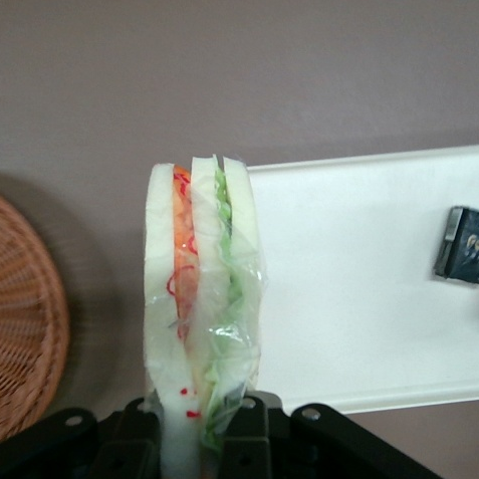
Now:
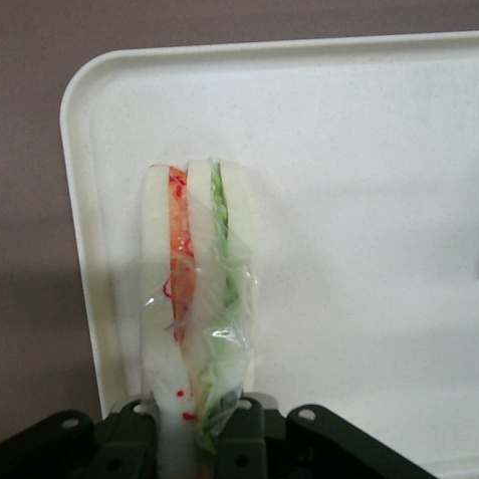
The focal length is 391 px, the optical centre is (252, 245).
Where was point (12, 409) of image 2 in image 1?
hidden
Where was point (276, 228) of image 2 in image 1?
[314, 253]
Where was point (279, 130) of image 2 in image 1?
[316, 202]
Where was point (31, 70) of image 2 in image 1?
hidden
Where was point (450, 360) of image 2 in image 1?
[412, 326]
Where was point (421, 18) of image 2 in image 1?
[390, 142]
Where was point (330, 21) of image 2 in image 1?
[342, 145]
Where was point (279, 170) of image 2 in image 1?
[316, 222]
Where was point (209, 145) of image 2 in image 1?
[279, 210]
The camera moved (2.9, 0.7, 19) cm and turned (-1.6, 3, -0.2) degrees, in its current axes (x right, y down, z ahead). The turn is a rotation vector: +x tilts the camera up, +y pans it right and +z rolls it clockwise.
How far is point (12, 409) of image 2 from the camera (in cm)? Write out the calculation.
In image 1: hidden, so can't triangulate
Estimated depth ≈ 22.0 cm
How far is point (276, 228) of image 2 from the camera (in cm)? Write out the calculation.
In image 1: (314, 253)
Lens distortion: small
With the camera's turn undone = (314, 253) rotated by (1.6, -3, 0.2) degrees = (293, 242)
Parallax in x = 293 - 276 = 17 px
Pixels from centre = 293 - 252 = 41 px
Depth = (focal length · move right - pixels from centre · move ahead) / parallax = (391 · 2.9 - 41 · 19) / 17 = (1133.9 - 779) / 17 = 354.9 / 17 = 20.9 cm
